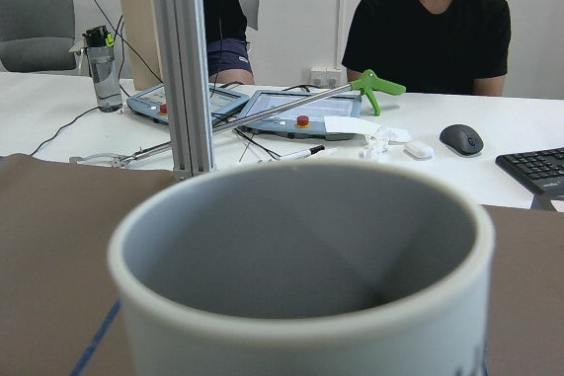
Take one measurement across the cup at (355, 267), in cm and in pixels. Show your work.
Physical size ~ 8.1 cm
Opposite edges: (110, 267), (489, 267)
Size in the image = 489 - 110 = 379 px
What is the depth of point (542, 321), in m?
0.488
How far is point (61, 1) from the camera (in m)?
2.433
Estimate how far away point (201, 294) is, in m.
0.134
